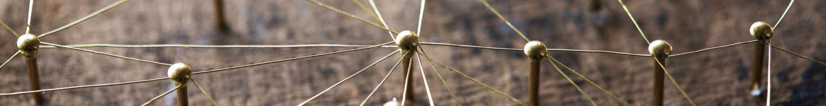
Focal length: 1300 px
The real-world distance between the brass pin at (759, 53) and the gold wire at (213, 46) is approximately 6.4 cm.
The estimate for the length of the gold wire at (213, 46) is 4.2 cm.
